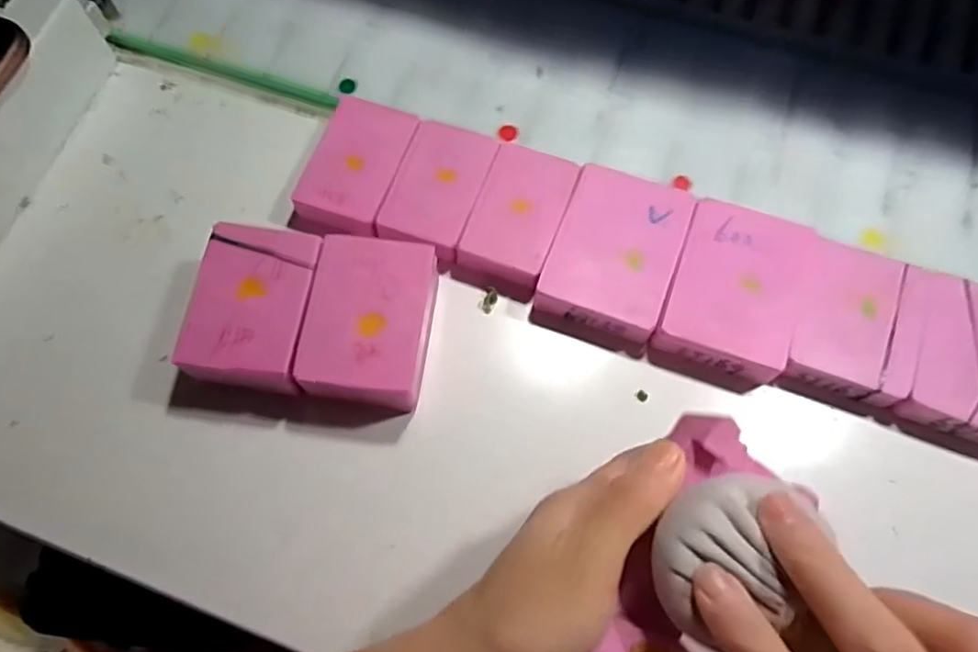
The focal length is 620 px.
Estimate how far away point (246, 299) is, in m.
0.28
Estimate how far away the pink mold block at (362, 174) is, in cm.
32.3
